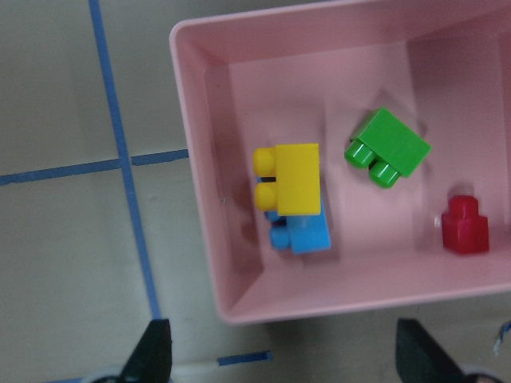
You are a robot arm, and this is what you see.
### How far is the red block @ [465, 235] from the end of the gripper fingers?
28.3 cm

